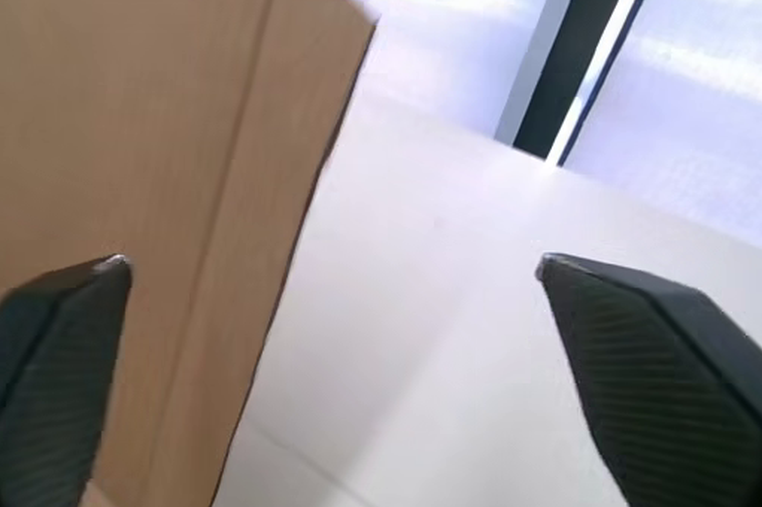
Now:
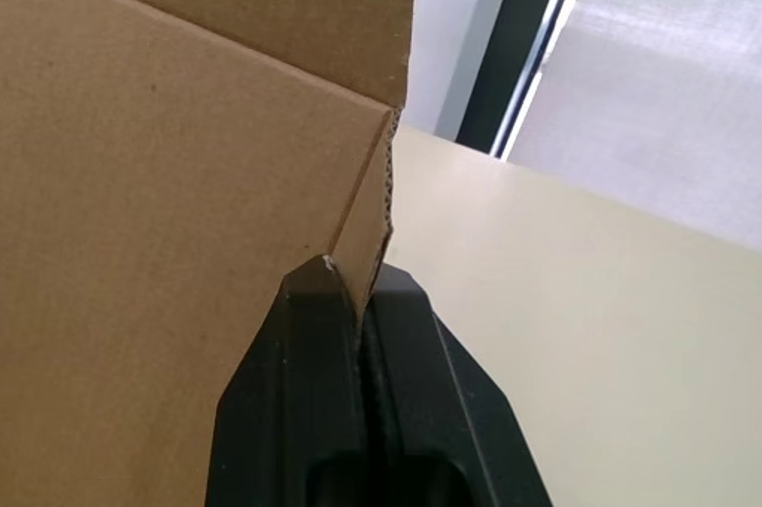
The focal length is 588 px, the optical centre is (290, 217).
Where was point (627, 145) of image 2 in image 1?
[680, 176]
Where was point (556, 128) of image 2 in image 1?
[609, 156]
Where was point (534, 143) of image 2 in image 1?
[585, 170]
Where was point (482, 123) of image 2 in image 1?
[533, 146]
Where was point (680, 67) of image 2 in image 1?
[738, 101]
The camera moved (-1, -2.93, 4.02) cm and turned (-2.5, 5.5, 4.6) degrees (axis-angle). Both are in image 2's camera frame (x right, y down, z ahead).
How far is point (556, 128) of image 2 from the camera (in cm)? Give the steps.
Same point in image 1: (609, 156)
Lens distortion: small
Corrected for the turn = (609, 156) rotated by (2.5, -5.5, -4.6) degrees = (535, 111)
Shift in x = 535 - 556 = -21 px
Pixels from centre = 535 - 290 = 245 px
Depth = (focal length × move right - pixels from centre × move ahead) / shift = (588 × (-1) - 245 × 4.02) / (-21) = (-588 - 984.9) / (-21) = -1572.9 / (-21) = 74.9 cm
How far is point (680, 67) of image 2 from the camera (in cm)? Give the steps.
Same point in image 1: (738, 101)
Lens distortion: too large to triangulate
Depth by eye ≈ 64.2 cm
